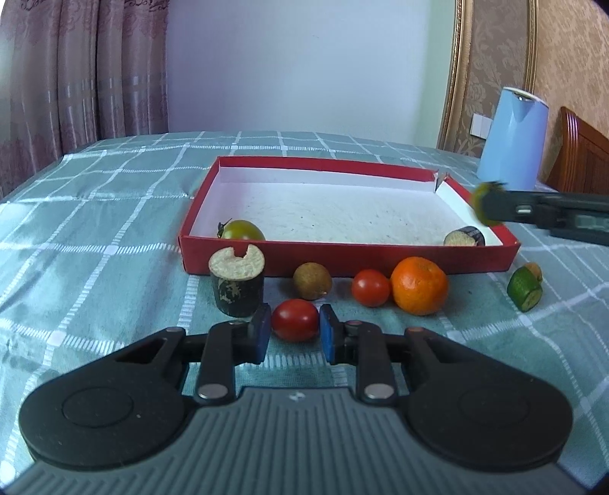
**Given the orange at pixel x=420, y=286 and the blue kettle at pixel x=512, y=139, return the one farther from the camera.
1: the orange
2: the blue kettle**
2

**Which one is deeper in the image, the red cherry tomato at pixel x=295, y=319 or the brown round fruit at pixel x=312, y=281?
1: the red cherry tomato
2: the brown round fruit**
2

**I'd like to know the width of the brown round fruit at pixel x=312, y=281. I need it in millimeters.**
25 mm

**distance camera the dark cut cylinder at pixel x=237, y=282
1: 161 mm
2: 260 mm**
1

